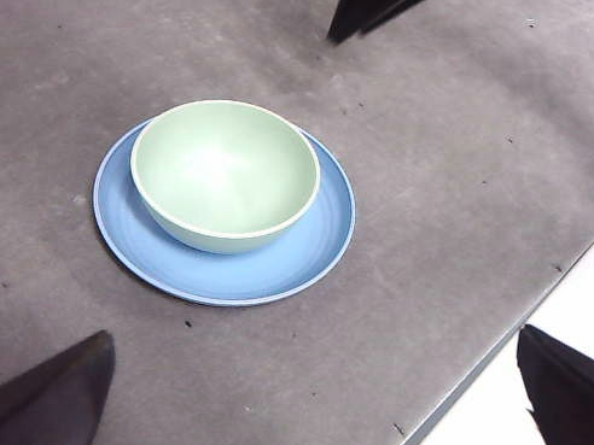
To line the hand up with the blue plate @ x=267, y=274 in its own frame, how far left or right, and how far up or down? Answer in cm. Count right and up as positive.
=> (-3.9, -11.8)
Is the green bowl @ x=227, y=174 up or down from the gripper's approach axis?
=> down
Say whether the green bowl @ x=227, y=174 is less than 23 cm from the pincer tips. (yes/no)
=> no
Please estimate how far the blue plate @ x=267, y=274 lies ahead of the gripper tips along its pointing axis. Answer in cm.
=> 26.5
